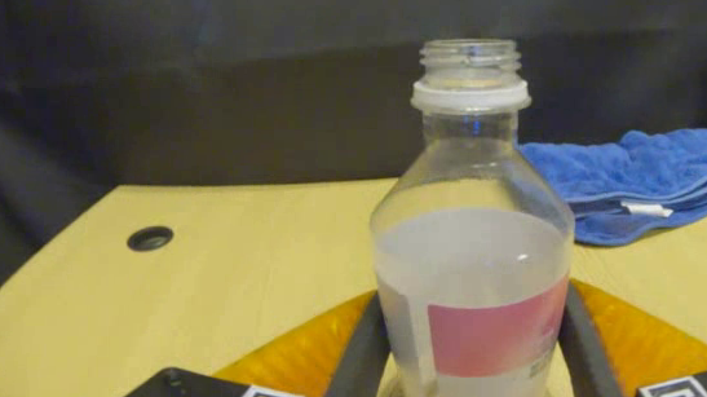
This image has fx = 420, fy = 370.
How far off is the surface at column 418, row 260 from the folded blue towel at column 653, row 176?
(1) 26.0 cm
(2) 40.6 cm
2
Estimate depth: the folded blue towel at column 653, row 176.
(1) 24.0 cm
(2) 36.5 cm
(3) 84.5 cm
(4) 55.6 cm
2
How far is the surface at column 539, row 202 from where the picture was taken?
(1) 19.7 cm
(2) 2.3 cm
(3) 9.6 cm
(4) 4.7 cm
3
